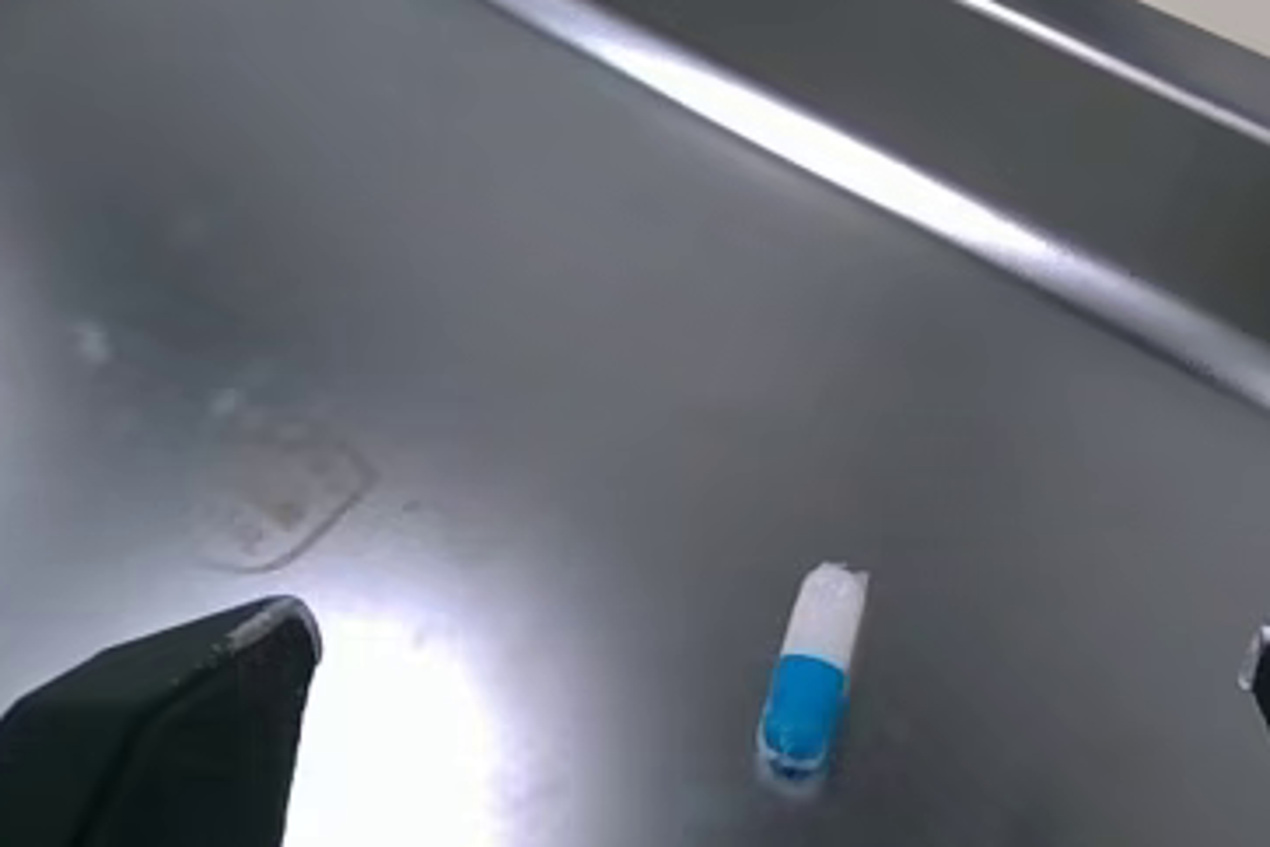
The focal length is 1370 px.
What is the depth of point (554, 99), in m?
0.21
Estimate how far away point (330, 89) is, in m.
0.21
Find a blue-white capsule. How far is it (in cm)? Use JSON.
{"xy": [802, 715], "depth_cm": 14.7}
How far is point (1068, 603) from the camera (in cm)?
16.1
